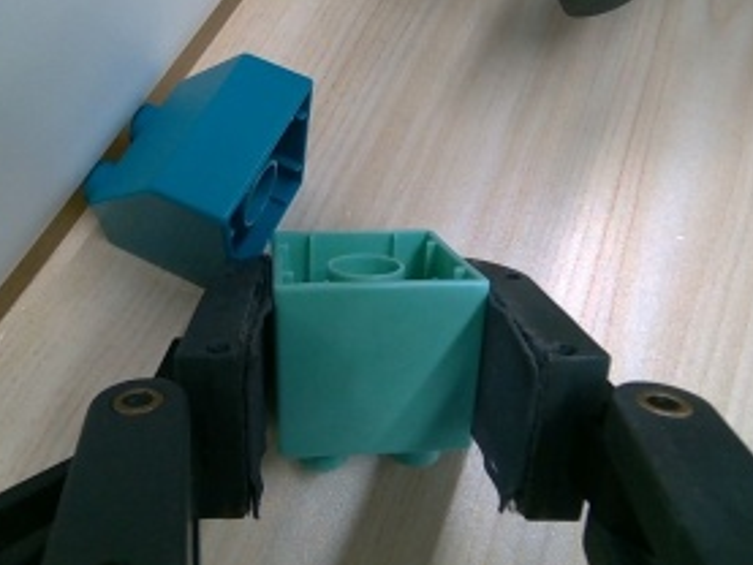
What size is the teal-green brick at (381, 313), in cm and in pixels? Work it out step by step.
Actual size ≈ 3.6 cm
Endpoints: (379, 231), (386, 451)
Apparent size = √((386 - 379)² + (451 - 231)²) = 220 px
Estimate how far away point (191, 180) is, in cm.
9.1
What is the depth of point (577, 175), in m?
0.135
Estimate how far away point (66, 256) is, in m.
0.117
